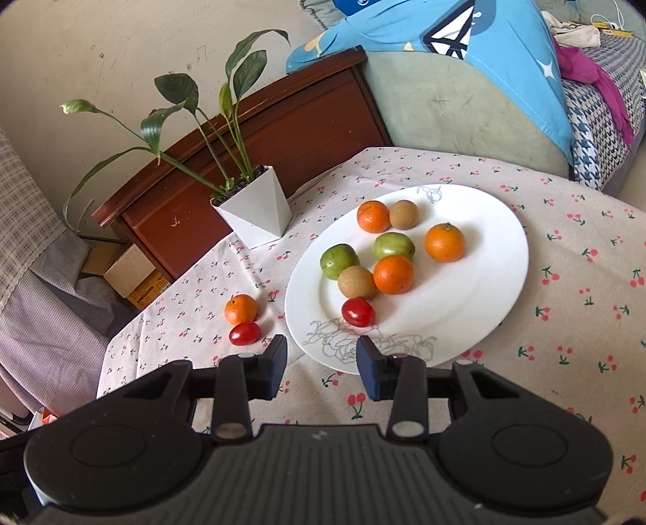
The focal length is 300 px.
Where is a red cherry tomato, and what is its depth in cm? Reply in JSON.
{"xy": [357, 310], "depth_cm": 20.7}
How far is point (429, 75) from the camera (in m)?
0.323
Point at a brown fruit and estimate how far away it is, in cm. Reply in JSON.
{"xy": [355, 281], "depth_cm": 21.9}
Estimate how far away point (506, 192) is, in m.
0.239
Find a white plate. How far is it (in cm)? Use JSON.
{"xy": [454, 305], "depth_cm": 18.6}
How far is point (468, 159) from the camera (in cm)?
31.0
